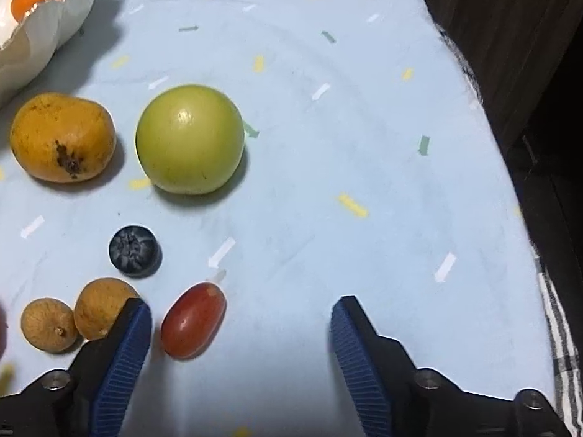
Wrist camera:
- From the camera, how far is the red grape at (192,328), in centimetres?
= 12.9
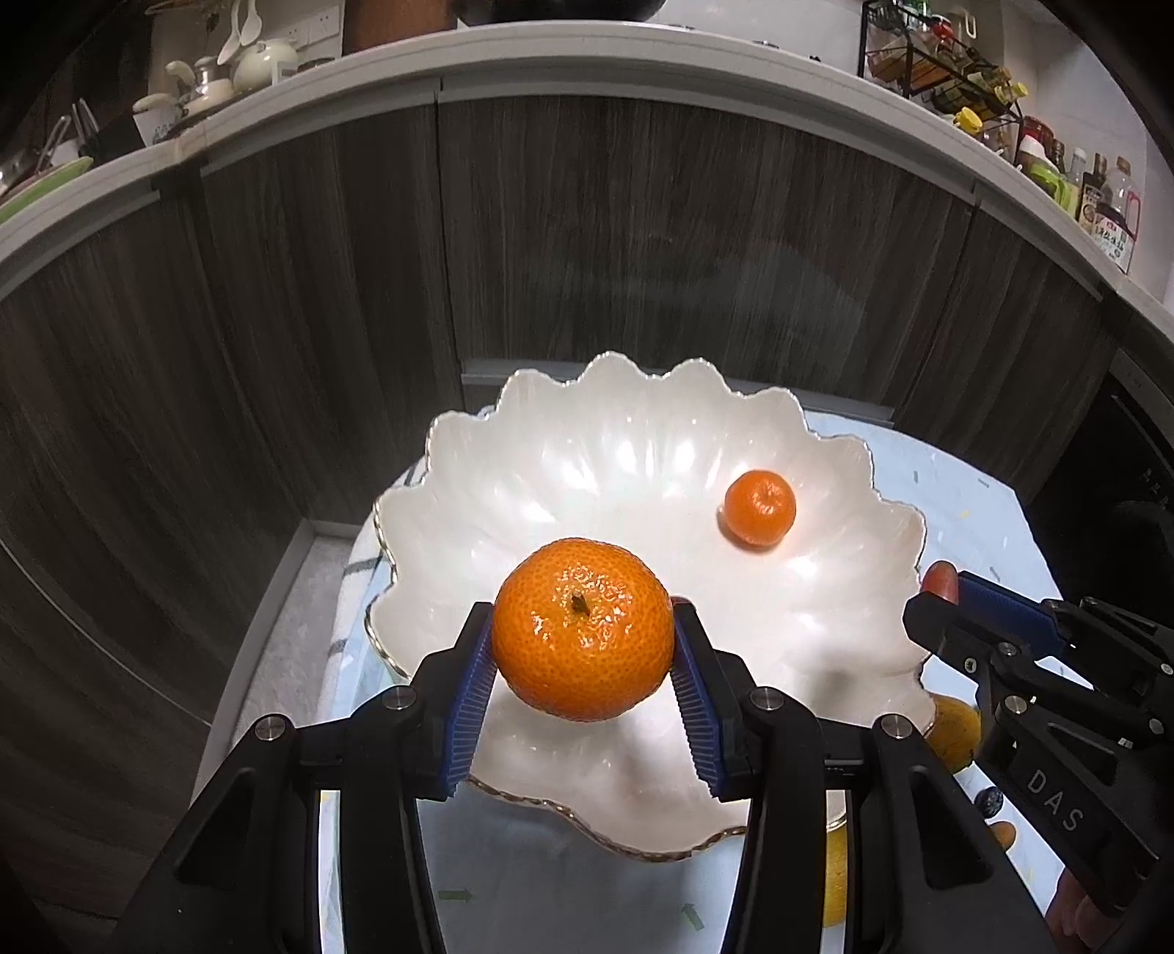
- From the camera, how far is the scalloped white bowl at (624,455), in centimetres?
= 29.2
